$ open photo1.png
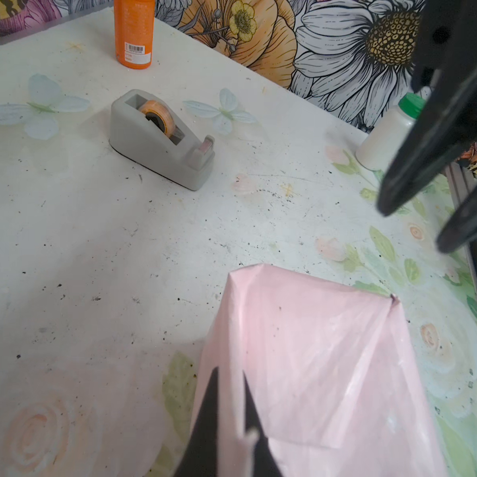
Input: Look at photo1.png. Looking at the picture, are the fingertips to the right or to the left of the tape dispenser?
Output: Right
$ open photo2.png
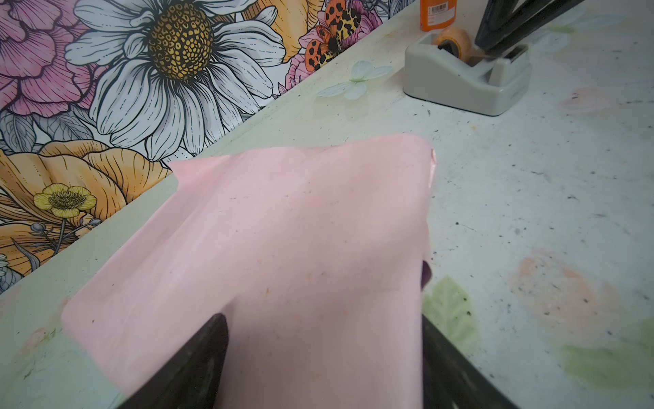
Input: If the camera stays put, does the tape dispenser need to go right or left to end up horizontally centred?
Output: Left
